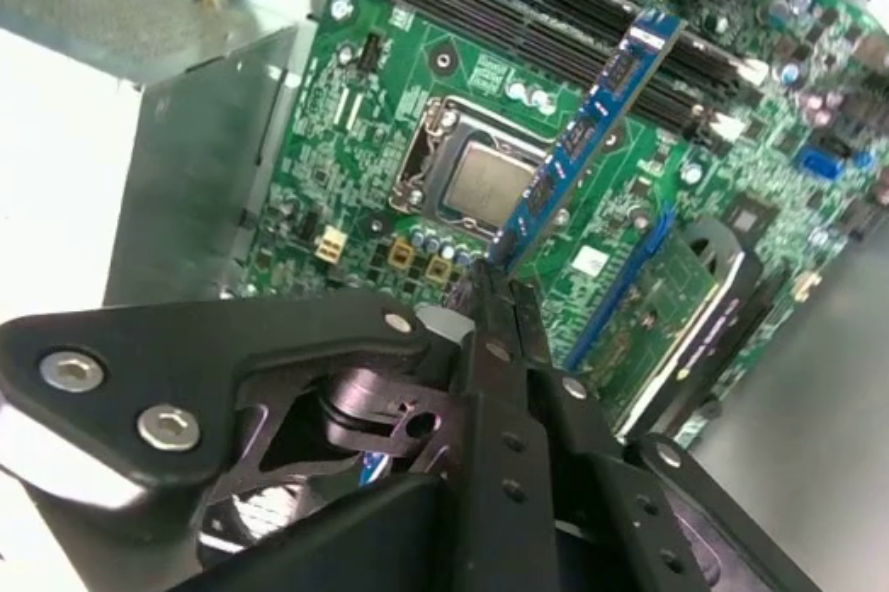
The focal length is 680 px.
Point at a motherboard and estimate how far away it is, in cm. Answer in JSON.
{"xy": [702, 223], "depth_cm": 26.4}
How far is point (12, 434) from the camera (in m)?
0.069
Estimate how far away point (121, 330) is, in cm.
8.3
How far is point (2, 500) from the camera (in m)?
0.074
